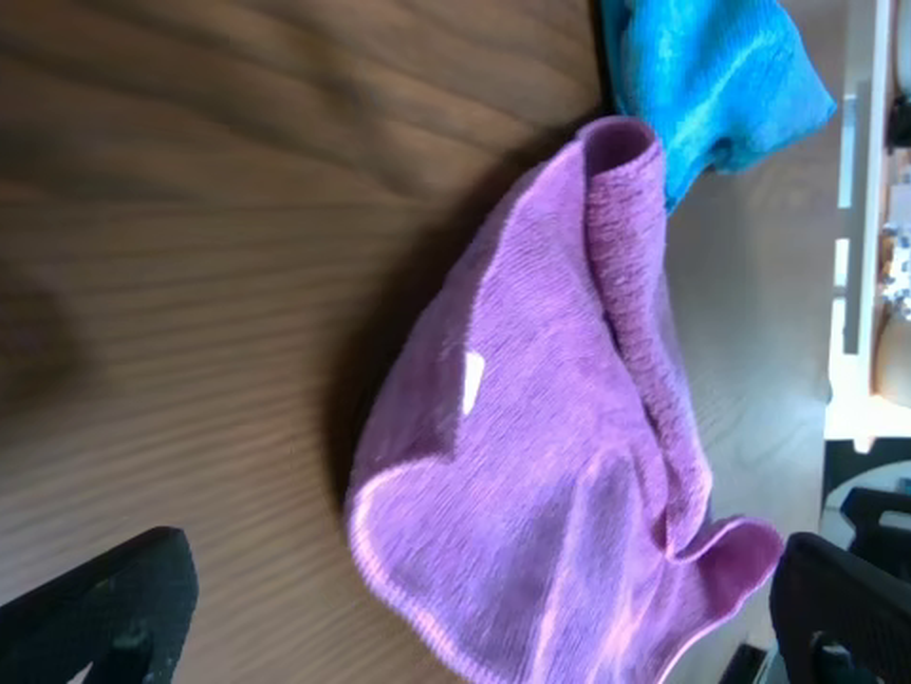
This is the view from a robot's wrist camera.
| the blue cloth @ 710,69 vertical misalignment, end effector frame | up 6 cm |
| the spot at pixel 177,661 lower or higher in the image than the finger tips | lower |
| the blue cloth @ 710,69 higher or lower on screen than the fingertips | higher |
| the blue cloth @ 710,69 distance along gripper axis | 20 cm |
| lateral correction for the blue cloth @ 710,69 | right |
